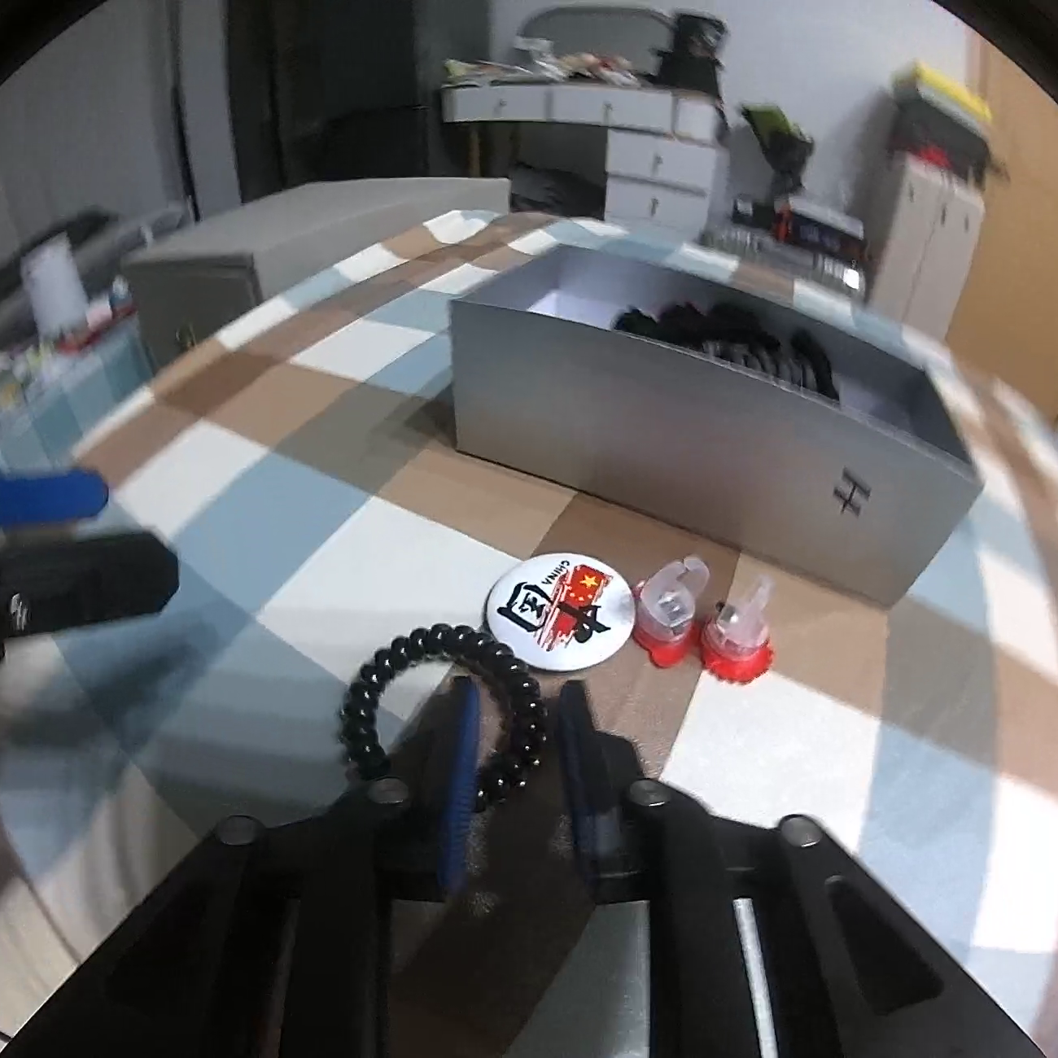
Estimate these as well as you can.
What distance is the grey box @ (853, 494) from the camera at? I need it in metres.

Around 0.127 m.

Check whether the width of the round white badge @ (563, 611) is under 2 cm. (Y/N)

N.

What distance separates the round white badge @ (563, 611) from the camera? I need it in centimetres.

Around 13.9 cm.

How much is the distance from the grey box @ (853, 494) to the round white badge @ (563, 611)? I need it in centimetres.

Around 9.6 cm.

